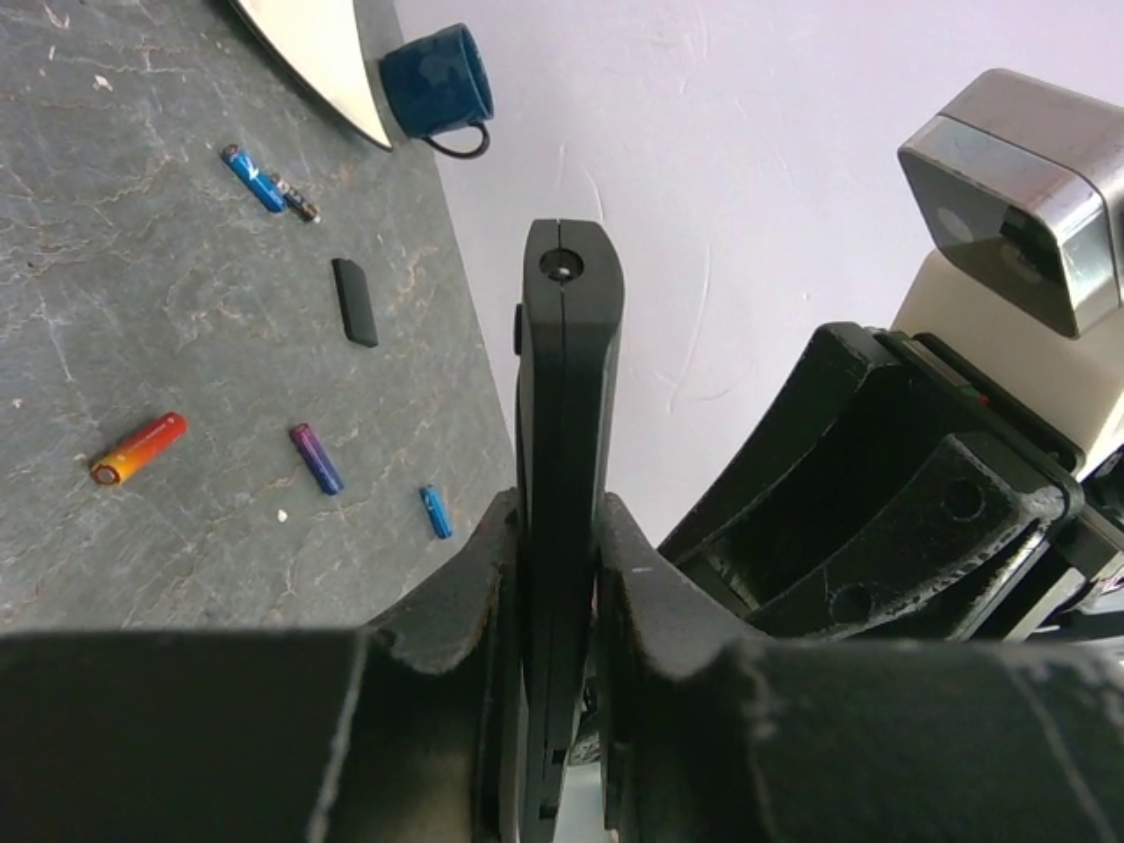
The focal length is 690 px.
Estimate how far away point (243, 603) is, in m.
0.295
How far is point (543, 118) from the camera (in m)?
0.789
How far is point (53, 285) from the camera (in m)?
0.239
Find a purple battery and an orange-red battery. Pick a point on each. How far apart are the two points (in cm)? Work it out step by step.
Purple battery: at (302, 434), depth ~ 36.1 cm
Orange-red battery: at (146, 443), depth ~ 25.2 cm
Difference in the image plane ~ 1.5 cm
Depth difference = 36.1 - 25.2 = 10.9 cm
Total distance = sqrt(difference in the image plane**2 + depth difference**2) = sqrt(1.5**2 + 10.9**2) = 11.0 cm
